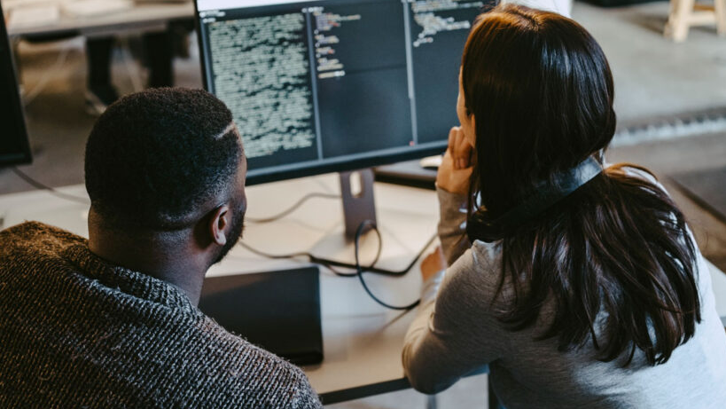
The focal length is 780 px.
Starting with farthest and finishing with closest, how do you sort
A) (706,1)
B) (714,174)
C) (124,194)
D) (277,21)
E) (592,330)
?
(706,1) → (714,174) → (277,21) → (592,330) → (124,194)

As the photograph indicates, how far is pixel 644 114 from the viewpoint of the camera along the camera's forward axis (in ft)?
13.0

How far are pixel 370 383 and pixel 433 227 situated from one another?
1.55ft

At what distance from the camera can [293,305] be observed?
50.8 inches

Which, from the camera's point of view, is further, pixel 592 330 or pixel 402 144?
pixel 402 144

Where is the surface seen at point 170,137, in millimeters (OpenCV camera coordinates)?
(-191, -67, 774)

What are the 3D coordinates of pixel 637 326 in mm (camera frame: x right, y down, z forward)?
(327, 145, 936)

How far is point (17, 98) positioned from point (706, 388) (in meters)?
1.25

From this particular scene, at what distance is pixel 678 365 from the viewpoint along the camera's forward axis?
996mm

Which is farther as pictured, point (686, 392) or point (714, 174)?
point (714, 174)

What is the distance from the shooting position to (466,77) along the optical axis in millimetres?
996

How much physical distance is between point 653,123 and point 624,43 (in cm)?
137

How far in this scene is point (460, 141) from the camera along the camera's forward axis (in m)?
1.26

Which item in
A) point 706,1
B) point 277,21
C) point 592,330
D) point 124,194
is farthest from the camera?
point 706,1

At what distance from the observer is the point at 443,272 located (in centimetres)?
129

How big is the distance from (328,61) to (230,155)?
590 millimetres

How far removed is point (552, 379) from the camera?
0.99 meters

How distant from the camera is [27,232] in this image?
955mm

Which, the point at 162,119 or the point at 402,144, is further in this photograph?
the point at 402,144

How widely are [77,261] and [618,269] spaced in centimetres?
61

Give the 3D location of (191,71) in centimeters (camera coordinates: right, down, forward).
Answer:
(-105, -82, 477)

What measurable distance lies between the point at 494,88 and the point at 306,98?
524mm

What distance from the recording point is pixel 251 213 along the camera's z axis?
65.9 inches
